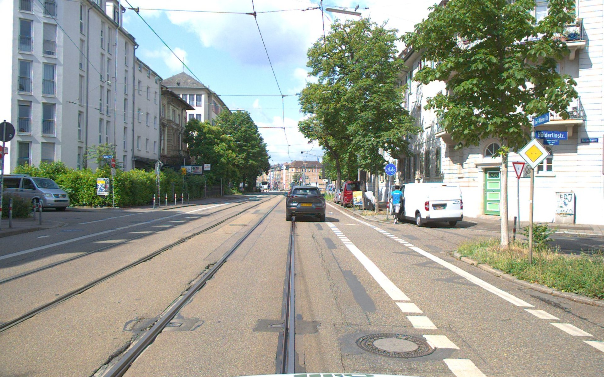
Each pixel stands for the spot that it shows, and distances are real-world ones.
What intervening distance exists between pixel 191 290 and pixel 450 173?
79.6 feet

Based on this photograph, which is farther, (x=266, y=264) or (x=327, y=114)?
(x=327, y=114)

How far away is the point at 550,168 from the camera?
78.9 ft

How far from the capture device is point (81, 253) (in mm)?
11256

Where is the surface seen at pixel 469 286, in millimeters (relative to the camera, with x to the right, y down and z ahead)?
(2602, 1556, 8150)

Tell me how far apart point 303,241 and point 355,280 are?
5.98 m

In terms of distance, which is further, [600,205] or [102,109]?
[102,109]

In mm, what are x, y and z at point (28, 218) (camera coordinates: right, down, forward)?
(-12423, 1424, 22637)

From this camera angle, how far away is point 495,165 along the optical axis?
2521 cm

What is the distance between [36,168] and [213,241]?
1085 inches

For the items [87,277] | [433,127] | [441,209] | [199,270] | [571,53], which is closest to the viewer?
[87,277]

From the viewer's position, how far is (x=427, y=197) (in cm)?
2205

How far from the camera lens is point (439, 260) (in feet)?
35.9

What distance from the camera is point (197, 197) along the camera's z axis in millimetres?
56847

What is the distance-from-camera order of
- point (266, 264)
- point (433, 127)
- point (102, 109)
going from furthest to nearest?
point (102, 109), point (433, 127), point (266, 264)

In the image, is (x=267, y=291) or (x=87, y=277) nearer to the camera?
(x=267, y=291)

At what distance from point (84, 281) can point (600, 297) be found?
7.83 m

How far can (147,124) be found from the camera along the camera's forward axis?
58.6 metres

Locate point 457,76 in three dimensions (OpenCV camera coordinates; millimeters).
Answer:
(3798, -2629, 12823)

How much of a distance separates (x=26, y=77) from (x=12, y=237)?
28.6 meters

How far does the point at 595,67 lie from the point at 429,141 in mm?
12247

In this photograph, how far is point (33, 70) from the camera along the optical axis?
117 ft

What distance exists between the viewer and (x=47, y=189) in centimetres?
2911
